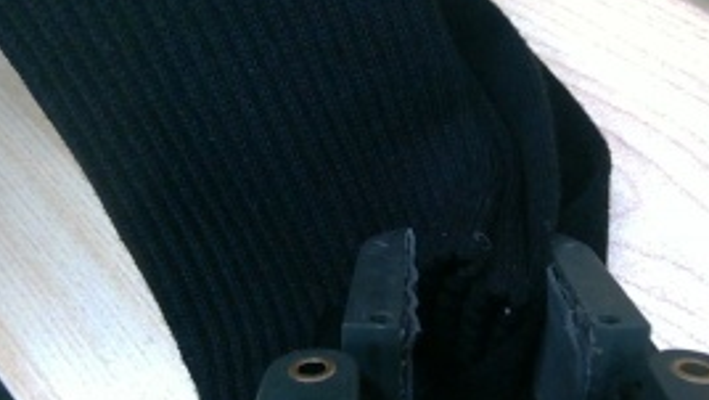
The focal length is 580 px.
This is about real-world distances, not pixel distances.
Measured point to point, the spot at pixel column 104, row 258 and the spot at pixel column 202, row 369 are seven centimetres apart.
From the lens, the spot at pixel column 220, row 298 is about ten centimetres away.
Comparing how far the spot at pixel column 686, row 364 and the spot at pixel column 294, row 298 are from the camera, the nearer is the spot at pixel column 686, row 364.
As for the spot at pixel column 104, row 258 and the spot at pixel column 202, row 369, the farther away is the spot at pixel column 104, row 258.
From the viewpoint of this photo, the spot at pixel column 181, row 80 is nine centimetres away.
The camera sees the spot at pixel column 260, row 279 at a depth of ten centimetres.
